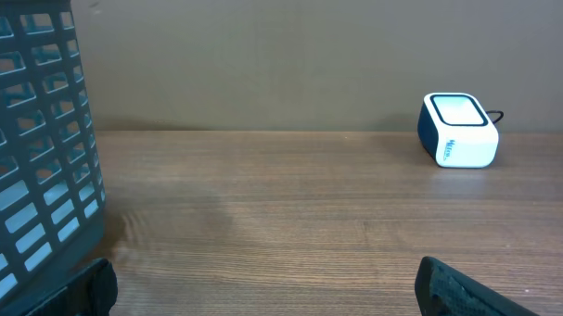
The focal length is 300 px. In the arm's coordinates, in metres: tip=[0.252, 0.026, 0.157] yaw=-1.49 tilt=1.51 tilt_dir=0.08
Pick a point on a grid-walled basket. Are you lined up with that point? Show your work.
Grid-walled basket: pixel (36, 184)
Where the gripper would land if it went straight down: below the image
Offset right in the image ≈ -0.193 m
Offset up in the image ≈ 0.143 m
Image right, in the arm's axes = (cos(yaw), sin(yaw)) = (cos(-1.49), sin(-1.49)) = (0.081, -0.997)
Image up, in the arm's axes = (-sin(yaw), cos(yaw)) = (0.997, 0.081)
Move = offset right * image right + offset up * image up = -0.193 * (0.081, -0.997) + 0.143 * (0.997, 0.081) = (0.127, 0.204) m
Goal = tip + move = (0.252, 0.026) + (0.127, 0.204) = (0.379, 0.230) m
Length of the move = sqrt(0.127^2 + 0.204^2) = 0.240 m
Lined up (within 0.02 m)? 0.240 >= 0.02, so no
